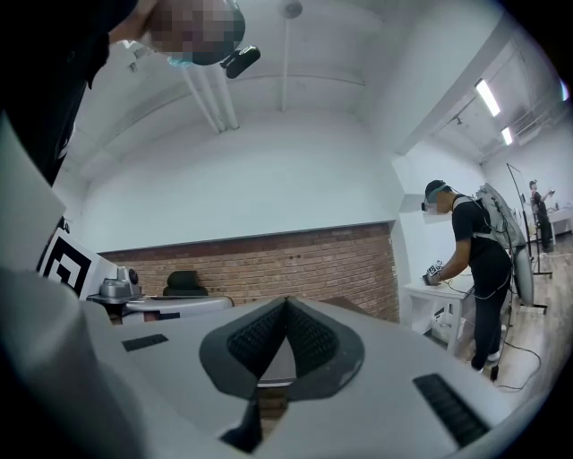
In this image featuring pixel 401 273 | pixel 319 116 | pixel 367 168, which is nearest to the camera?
pixel 401 273

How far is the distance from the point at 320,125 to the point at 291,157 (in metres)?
0.71

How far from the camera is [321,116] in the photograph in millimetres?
1489

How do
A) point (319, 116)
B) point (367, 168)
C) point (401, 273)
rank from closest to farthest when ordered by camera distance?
1. point (401, 273)
2. point (367, 168)
3. point (319, 116)

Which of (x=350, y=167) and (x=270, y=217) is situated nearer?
(x=270, y=217)

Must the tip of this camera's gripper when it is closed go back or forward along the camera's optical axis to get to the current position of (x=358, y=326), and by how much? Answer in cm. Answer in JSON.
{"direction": "back", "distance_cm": 4.8}

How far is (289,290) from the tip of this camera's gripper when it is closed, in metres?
1.16

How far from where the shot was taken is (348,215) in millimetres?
1185

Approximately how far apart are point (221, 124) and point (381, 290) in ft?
8.42

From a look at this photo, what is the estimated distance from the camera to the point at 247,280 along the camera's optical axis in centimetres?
116.8

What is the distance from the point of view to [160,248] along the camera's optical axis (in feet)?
3.89

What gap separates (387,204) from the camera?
1229 mm

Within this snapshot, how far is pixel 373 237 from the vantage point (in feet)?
4.23

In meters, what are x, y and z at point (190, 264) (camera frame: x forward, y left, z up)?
(1.173, 0.961, -0.346)

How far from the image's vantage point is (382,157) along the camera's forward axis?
4.053 ft

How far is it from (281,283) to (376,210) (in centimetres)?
116.8

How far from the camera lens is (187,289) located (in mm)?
998

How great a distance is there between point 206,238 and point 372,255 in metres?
1.61

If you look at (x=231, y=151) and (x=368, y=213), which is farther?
(x=231, y=151)

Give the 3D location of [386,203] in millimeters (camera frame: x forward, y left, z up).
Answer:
(1233, -1060, 280)

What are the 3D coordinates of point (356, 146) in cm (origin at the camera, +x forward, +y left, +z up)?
(138.5, -85.4, 100.3)

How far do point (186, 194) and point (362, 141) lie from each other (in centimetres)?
213.6

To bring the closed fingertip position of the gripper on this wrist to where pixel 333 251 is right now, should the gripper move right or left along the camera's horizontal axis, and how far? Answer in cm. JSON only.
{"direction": "right", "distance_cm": 45.7}

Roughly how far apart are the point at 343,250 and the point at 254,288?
2.967 feet

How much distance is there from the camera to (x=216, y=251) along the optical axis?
121.2 centimetres

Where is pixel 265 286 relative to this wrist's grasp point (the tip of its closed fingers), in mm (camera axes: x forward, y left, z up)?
(1053, 180, -460)

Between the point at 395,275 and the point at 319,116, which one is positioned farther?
the point at 319,116
